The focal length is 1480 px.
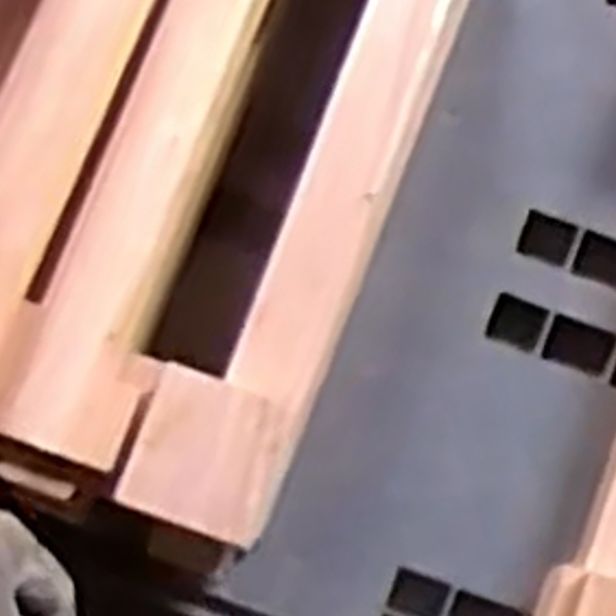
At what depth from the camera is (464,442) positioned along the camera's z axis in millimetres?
1346

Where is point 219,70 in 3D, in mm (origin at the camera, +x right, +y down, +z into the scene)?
(-77, -206, 1301)

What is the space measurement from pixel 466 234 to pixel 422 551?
311mm

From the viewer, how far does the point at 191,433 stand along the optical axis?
114.2 cm

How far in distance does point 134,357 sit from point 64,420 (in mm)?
88

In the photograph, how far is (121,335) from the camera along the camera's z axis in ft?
4.006

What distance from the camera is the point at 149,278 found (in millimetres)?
1254

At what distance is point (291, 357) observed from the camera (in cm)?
120.2

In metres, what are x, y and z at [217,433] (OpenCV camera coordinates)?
(-0.069, 0.097, 1.135)

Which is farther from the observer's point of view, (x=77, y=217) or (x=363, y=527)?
(x=363, y=527)

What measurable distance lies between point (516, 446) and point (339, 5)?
0.461m

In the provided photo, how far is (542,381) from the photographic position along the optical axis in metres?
1.361

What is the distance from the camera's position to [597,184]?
141.4 cm

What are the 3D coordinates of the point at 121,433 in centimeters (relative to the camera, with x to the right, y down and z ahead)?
(-15.1, 10.2, 120.1)

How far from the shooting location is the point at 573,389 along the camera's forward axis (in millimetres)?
1358

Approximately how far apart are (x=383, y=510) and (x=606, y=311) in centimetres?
28.1

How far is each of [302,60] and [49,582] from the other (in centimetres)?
83.2

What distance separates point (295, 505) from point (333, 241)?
0.261 meters

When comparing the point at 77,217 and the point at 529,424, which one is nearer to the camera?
the point at 77,217

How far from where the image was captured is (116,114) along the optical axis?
1.237 metres
